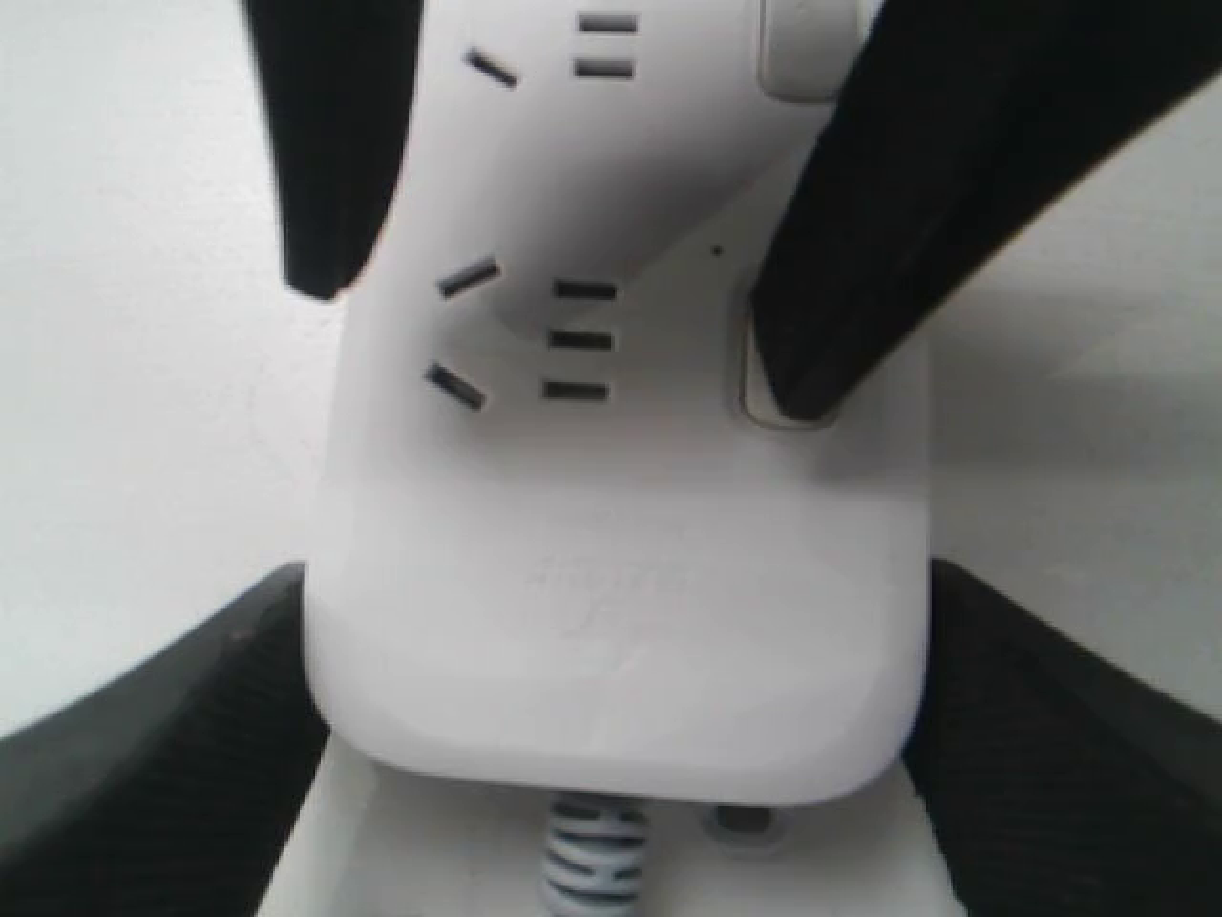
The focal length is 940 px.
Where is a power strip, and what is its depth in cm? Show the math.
Position in the image: (600, 577)
Endpoints: (340, 369), (924, 417)
Span in the image = √((924 - 340)² + (417 - 369)²) = 586 px
Actual span ≈ 6.7 cm
Depth = focal length × actual span / span in the image = 940 × 6.7 / 586 = 10.7 cm
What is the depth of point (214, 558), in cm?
13.8
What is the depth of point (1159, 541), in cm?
13.4
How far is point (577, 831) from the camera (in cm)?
11.0
